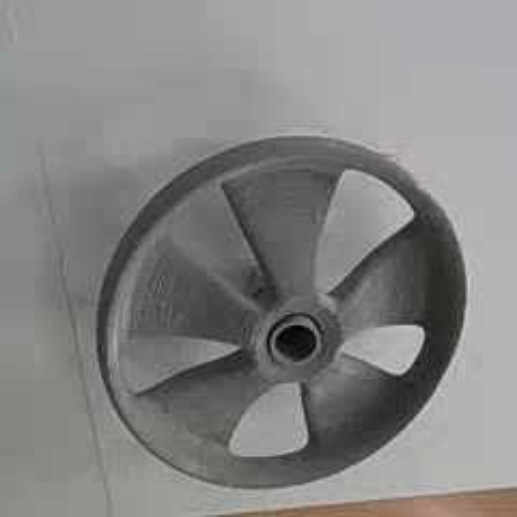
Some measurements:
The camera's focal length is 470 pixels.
- the wheel est. width: 10.7 inches
